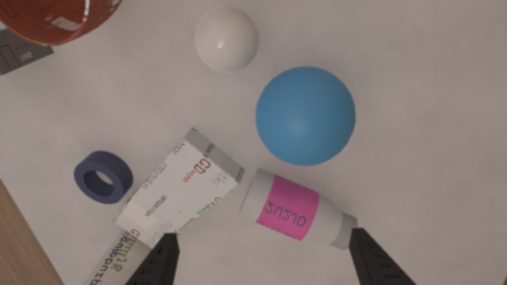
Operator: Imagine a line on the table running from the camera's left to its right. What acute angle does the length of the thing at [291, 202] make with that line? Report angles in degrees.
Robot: 20°
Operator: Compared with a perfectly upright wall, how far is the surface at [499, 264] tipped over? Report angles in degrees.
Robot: 90°
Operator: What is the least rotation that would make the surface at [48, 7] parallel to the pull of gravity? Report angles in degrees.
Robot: 11°
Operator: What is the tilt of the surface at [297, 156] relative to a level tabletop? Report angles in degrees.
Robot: 22°
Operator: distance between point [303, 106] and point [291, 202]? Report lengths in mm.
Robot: 99 millimeters
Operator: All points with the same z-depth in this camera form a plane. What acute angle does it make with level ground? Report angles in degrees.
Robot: 34°
